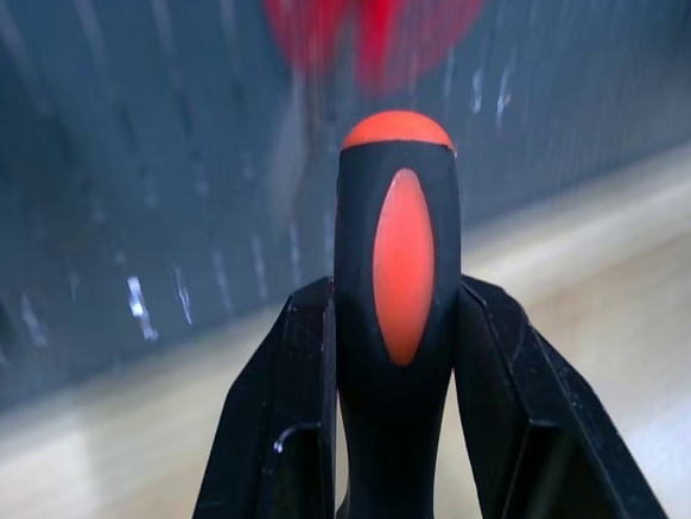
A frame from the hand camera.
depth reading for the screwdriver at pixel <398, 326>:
84mm
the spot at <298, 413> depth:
62mm
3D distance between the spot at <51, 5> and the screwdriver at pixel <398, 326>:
172mm
